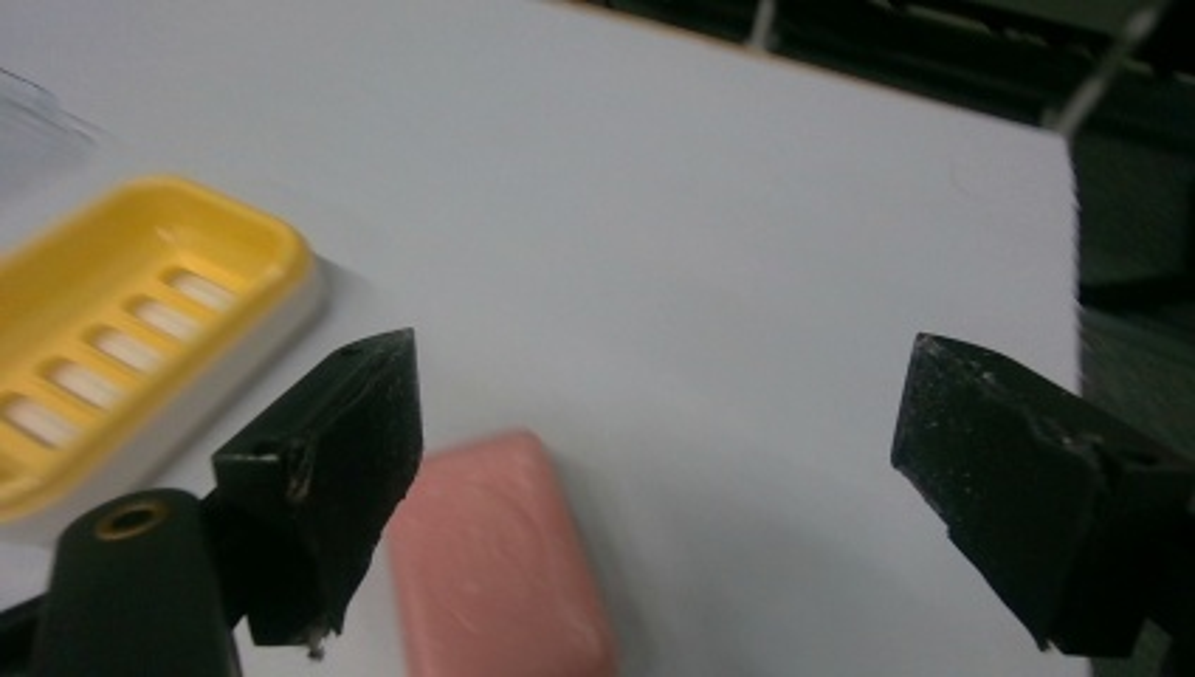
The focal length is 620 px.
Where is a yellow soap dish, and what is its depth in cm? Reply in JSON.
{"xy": [159, 291], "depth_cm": 24.4}
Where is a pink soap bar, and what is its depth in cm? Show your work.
Pixel: (500, 602)
Edge pixels: (397, 582), (580, 550)
Apparent size = sqrt((580 - 397)^2 + (582 - 550)^2) = 186 px
Real size: about 5.0 cm
Distance = focal length * real size / apparent size = 620 * 5.0 / 186 = 16.7 cm
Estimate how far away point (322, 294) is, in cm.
24.8
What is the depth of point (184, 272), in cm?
25.1
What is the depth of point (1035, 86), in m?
1.670
